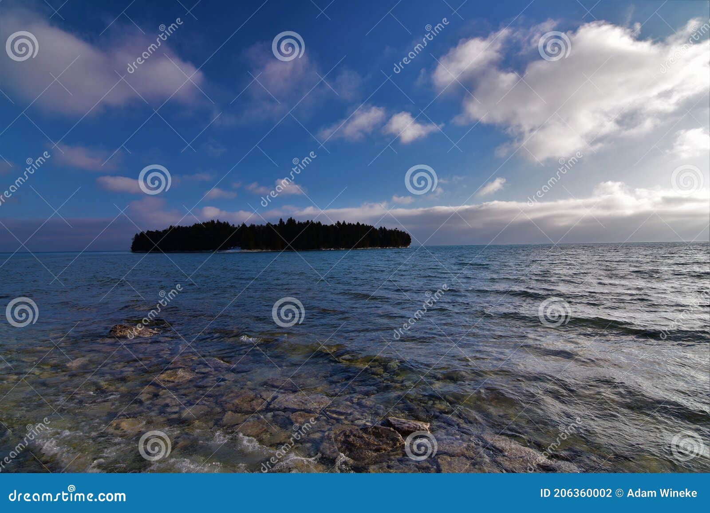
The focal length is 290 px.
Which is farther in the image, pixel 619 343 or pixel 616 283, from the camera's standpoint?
pixel 616 283

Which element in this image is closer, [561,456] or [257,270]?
[561,456]

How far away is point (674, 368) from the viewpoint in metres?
9.15

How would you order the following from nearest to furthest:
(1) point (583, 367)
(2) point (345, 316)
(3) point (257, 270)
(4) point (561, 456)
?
(4) point (561, 456), (1) point (583, 367), (2) point (345, 316), (3) point (257, 270)

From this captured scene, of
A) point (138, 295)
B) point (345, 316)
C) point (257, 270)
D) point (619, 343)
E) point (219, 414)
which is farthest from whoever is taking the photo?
point (257, 270)

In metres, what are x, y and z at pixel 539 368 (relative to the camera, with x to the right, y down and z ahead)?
(5.70, 3.47, 9.01)

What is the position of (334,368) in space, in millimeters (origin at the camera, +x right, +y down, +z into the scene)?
(-641, 3474, 9047)

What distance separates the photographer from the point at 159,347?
10828mm

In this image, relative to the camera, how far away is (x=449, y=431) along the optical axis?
5727 mm

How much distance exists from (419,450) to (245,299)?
19.3 m

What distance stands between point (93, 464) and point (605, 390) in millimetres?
11168

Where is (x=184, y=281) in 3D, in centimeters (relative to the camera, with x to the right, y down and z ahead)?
(-2042, 303, 3484)

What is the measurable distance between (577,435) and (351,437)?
14.7ft

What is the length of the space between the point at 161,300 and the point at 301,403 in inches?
760

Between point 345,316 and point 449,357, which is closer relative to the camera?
point 449,357

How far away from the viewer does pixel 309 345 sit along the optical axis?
36.8 ft

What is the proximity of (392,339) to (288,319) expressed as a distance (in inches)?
237

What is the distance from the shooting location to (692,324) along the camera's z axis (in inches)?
549

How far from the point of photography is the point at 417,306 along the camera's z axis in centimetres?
1825

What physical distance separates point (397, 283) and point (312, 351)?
19573 millimetres

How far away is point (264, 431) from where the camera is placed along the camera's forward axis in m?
5.54

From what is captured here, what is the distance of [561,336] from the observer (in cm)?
1227

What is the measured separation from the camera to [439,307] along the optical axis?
1797 centimetres
